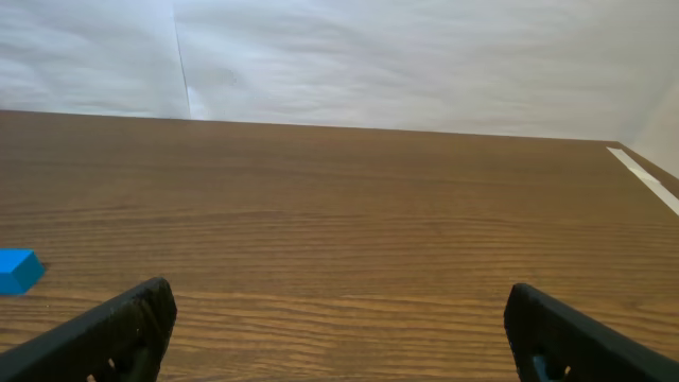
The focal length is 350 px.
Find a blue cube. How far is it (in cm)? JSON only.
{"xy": [22, 270], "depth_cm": 28.6}
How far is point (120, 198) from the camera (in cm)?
40.9
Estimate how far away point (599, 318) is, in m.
0.306
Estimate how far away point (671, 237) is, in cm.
41.4
